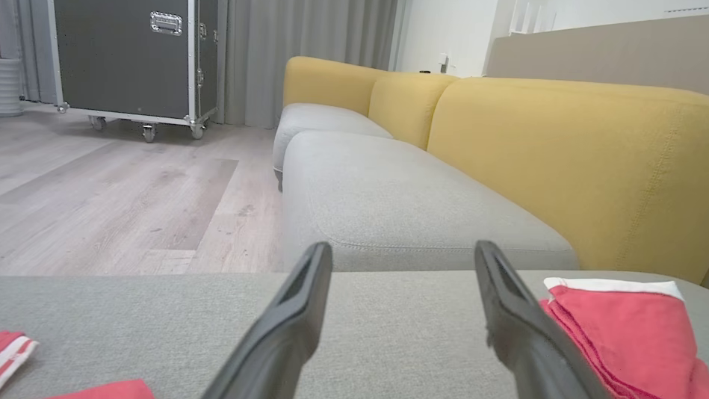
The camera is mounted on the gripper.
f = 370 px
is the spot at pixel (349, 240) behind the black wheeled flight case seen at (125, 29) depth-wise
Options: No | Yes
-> No
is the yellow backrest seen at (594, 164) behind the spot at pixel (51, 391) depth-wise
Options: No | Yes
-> Yes
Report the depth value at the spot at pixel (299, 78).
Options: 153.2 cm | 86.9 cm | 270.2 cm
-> 270.2 cm
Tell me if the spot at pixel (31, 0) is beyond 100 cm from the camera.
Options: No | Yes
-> Yes
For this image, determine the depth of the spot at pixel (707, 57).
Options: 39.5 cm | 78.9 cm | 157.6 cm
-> 78.9 cm
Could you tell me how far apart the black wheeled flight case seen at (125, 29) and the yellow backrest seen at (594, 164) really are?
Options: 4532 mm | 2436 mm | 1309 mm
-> 2436 mm
